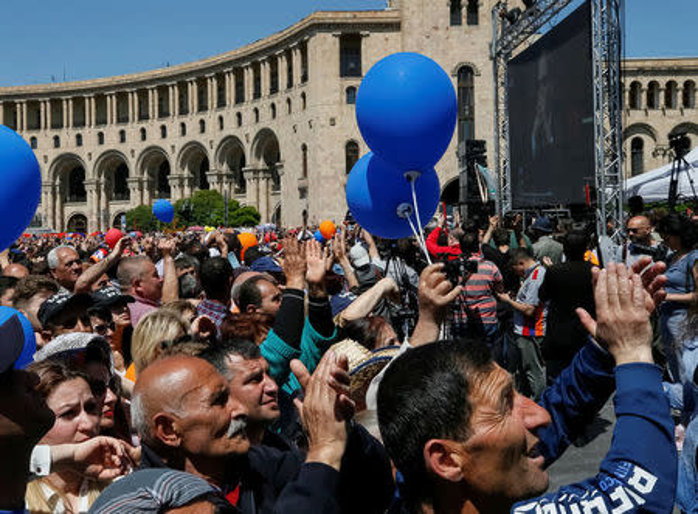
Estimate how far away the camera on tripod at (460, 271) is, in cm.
502.1
